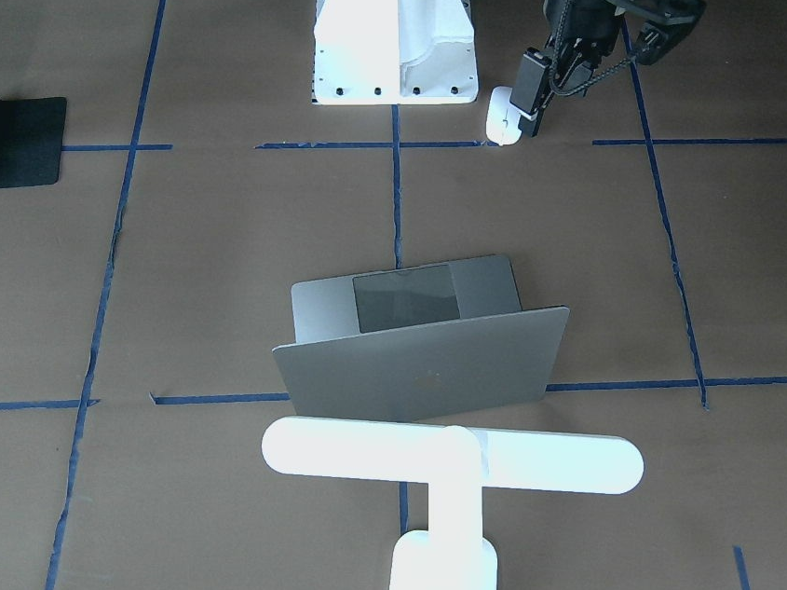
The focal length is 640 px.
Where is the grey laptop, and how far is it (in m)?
(442, 340), 0.665 m
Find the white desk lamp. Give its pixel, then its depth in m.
(442, 583), 0.422 m
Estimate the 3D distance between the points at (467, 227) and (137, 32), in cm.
65.5
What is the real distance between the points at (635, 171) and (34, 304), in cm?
88.7
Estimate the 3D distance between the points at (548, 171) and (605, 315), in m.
0.251
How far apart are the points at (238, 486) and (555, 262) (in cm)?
51.9
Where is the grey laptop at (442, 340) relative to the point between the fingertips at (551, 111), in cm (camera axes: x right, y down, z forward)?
-11.9, 24.8, -3.5
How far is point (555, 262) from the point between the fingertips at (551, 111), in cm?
27.2
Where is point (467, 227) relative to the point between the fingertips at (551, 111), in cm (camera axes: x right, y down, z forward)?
-8.4, 9.4, 24.3
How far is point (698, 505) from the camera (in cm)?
79.2
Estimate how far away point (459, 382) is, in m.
0.749
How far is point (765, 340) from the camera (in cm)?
88.6
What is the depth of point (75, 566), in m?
0.734
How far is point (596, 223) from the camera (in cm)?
96.0
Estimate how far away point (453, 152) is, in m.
1.001
